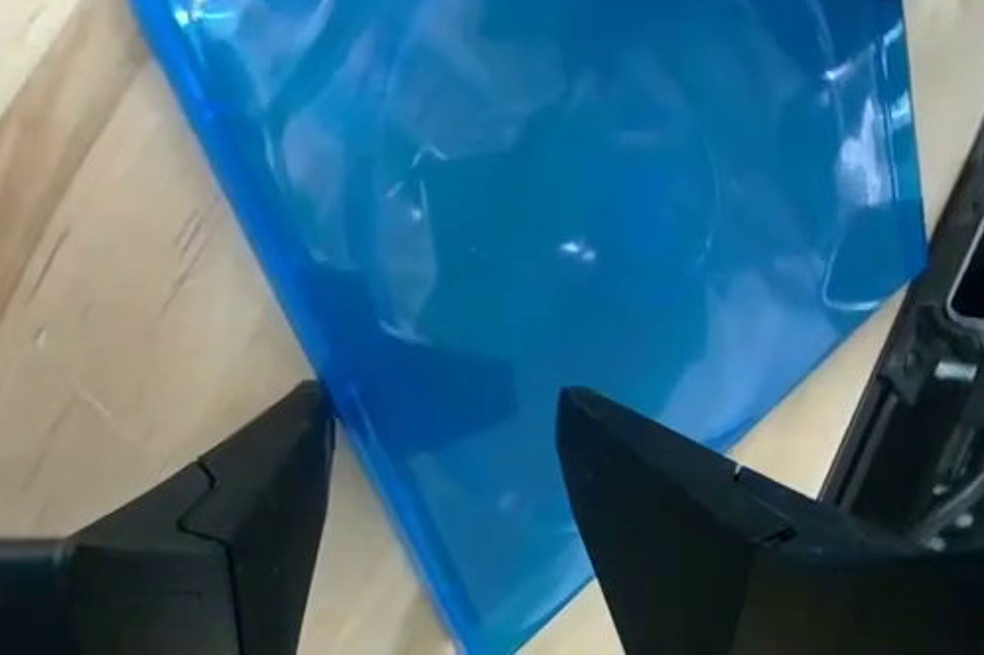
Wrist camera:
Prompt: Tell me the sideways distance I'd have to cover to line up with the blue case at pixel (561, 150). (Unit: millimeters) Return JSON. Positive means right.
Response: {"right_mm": 19}

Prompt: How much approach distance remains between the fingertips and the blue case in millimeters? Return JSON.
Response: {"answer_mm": 24}

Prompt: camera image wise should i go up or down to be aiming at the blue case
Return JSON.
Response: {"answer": "up"}

